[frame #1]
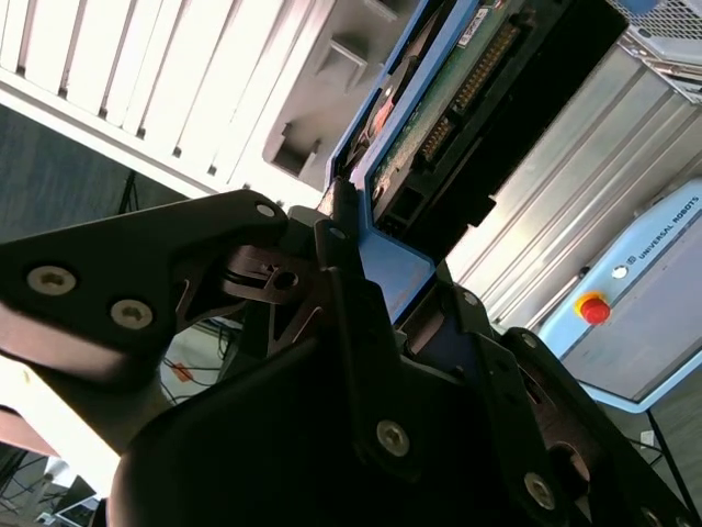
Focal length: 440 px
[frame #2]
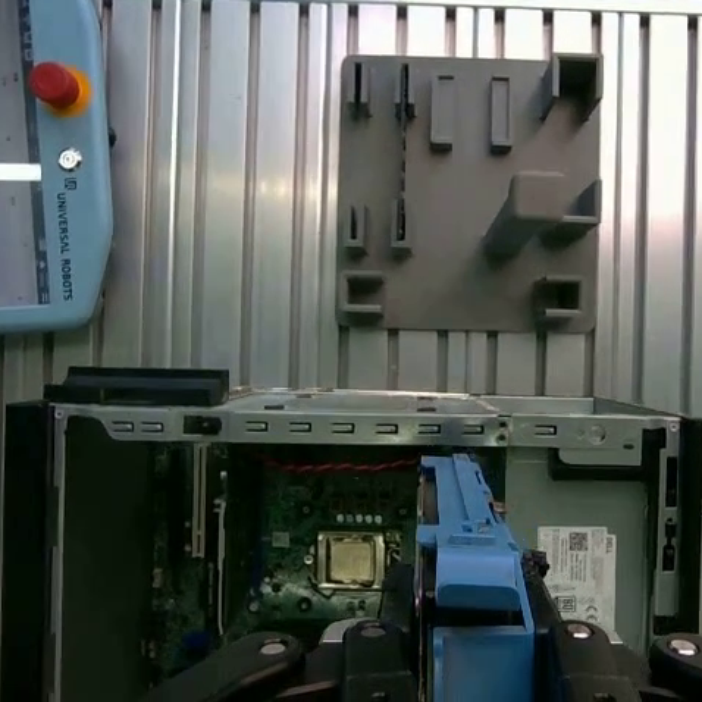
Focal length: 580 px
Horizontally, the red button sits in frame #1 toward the right.
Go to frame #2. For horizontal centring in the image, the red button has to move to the right.
